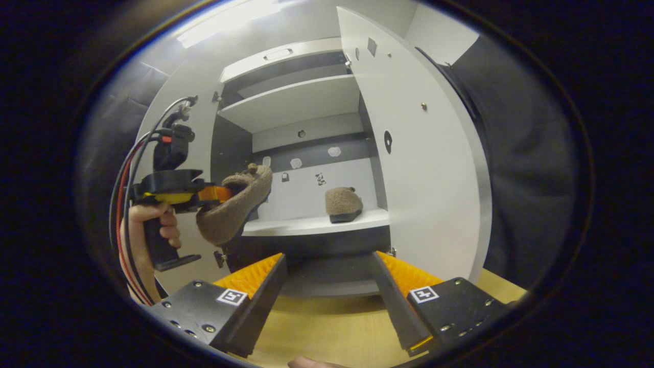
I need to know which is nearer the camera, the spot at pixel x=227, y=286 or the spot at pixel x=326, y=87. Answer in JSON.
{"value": "spot at pixel x=227, y=286"}
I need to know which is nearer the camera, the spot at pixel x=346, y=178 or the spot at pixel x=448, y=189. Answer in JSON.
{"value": "spot at pixel x=448, y=189"}
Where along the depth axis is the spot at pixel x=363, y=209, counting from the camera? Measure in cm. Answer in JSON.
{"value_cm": 58.7}
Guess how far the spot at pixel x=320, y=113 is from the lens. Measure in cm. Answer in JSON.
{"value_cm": 59.6}
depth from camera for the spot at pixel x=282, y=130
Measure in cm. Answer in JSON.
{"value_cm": 65.3}
